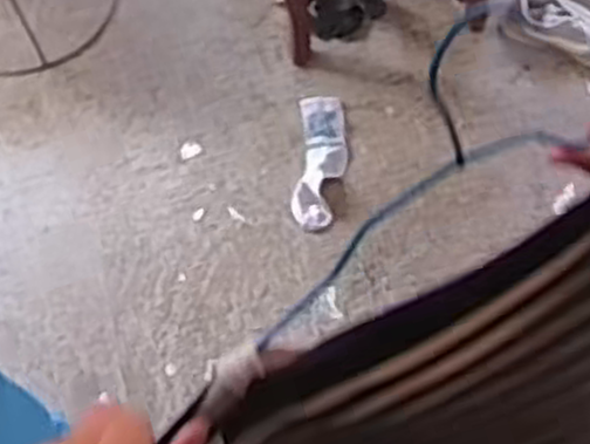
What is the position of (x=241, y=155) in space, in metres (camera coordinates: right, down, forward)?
(-0.092, -0.118, 1.658)

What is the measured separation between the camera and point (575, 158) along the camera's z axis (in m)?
0.437

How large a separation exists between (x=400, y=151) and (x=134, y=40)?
21.16 inches

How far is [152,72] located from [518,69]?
0.669m

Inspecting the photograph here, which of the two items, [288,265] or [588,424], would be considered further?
[288,265]

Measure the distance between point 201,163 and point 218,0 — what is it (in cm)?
32.0

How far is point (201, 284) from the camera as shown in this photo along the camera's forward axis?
61.97 inches

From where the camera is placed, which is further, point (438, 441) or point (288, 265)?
point (288, 265)

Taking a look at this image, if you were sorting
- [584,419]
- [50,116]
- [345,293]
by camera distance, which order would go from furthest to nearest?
[50,116] > [345,293] > [584,419]

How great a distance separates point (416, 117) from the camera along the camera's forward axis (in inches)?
66.93

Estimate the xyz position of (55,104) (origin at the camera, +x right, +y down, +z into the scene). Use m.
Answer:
(-0.429, -0.212, 1.716)

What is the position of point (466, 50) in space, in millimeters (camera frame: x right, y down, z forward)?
(319, -318, 1709)

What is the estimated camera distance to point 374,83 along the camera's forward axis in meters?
1.722

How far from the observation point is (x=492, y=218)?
1.580m

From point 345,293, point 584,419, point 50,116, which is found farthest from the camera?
point 50,116

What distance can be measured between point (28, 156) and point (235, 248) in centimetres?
40.9

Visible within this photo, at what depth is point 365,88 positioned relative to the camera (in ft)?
5.658

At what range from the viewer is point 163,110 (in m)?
1.697

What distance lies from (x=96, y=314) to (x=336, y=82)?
1.931 ft

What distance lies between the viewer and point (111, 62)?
174.5cm

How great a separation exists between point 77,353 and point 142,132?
0.397 metres

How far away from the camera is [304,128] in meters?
1.666

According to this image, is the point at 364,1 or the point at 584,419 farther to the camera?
the point at 364,1
